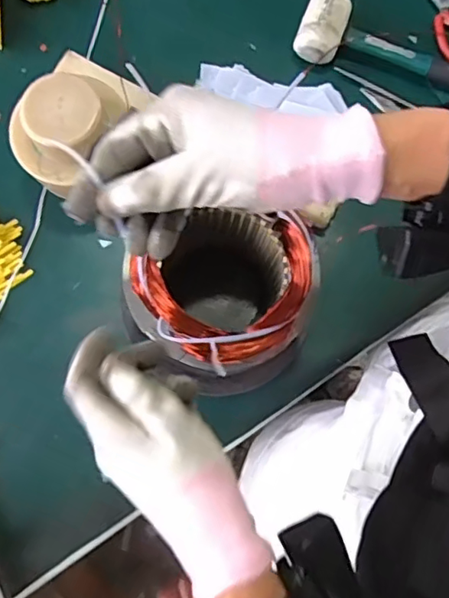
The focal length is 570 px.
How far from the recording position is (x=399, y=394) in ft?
1.36

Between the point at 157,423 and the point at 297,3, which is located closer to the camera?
the point at 157,423

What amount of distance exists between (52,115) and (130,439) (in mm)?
311

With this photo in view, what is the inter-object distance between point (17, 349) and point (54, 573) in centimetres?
21.8

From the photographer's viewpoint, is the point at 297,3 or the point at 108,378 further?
the point at 297,3

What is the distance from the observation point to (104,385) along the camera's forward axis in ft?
1.06

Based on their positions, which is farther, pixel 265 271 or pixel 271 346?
pixel 265 271

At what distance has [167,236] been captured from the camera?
0.31 m

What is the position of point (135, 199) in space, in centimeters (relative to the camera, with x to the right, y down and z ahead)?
(-4.6, -5.1, 28.9)

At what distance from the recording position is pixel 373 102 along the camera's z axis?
0.64 metres

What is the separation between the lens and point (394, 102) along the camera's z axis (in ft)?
2.07

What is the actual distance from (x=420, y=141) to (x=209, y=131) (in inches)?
4.13

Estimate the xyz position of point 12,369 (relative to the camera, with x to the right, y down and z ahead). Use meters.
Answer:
(-0.215, 0.072, 0.577)

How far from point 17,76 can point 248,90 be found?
0.843ft

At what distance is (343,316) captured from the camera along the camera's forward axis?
59.1 cm

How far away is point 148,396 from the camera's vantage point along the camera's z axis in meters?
0.32

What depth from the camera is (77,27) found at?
64.6 cm

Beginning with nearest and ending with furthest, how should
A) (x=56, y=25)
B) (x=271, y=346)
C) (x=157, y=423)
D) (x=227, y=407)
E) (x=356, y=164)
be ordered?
(x=356, y=164)
(x=157, y=423)
(x=271, y=346)
(x=227, y=407)
(x=56, y=25)

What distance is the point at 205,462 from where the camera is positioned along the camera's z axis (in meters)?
0.30

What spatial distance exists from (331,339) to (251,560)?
32.9cm

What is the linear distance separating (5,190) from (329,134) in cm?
43.0

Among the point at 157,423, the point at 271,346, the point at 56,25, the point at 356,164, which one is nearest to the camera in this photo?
the point at 356,164

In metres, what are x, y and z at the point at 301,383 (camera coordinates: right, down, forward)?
(0.079, 0.086, 0.589)
